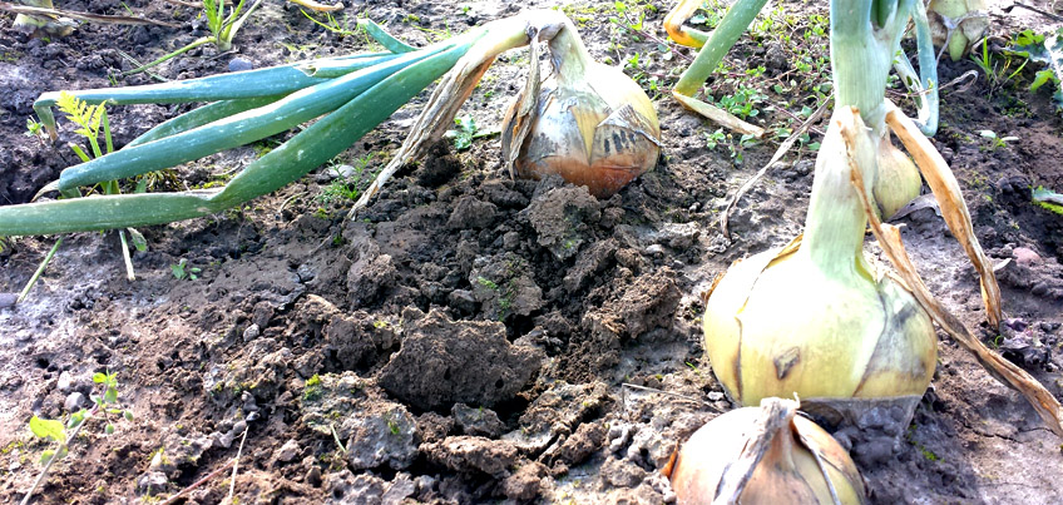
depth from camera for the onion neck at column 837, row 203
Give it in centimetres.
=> Its depth is about 40.7 cm.
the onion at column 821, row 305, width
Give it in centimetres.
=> I'd estimate 8.5 cm.
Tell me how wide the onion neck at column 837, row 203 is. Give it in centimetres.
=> Probably around 2.1 cm.
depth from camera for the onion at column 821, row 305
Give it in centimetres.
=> Estimated at 40.8 cm.
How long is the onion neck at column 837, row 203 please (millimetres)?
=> Roughly 64 mm.
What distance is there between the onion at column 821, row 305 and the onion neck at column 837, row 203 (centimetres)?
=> Somewhere around 4.0 cm.
